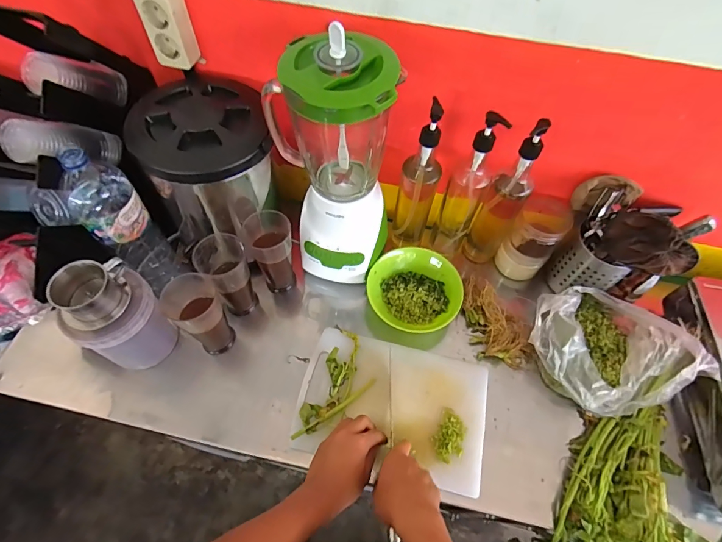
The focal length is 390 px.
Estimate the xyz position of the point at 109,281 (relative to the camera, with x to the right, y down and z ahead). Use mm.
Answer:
(-367, 15, 562)

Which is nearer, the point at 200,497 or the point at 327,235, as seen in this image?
the point at 327,235

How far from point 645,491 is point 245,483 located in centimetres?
112.3

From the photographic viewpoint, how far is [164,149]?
0.556 metres

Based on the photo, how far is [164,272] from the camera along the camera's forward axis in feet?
2.362

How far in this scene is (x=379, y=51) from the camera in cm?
48.4

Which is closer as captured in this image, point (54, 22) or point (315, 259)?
point (54, 22)

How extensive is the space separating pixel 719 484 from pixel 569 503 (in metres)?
0.222

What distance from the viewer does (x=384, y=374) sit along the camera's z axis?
2.160 feet

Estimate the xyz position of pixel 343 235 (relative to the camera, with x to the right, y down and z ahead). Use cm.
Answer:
(-3.0, -6.2, 68.1)

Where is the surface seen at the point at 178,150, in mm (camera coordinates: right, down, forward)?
(-260, -171, 547)

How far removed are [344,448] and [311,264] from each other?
0.331 metres

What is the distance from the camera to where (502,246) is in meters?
0.758

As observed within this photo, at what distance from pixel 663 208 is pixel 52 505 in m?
1.799

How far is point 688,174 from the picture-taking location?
60.7 centimetres

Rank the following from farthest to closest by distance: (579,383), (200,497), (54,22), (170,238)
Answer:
1. (200,497)
2. (170,238)
3. (579,383)
4. (54,22)

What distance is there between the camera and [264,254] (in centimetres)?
63.4

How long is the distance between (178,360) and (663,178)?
0.904 meters

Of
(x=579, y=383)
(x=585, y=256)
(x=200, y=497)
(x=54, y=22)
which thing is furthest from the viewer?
(x=200, y=497)

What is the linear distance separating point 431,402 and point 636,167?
1.653 ft

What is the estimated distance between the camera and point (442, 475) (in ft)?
1.916

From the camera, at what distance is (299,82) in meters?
0.449

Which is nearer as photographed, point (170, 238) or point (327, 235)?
point (327, 235)
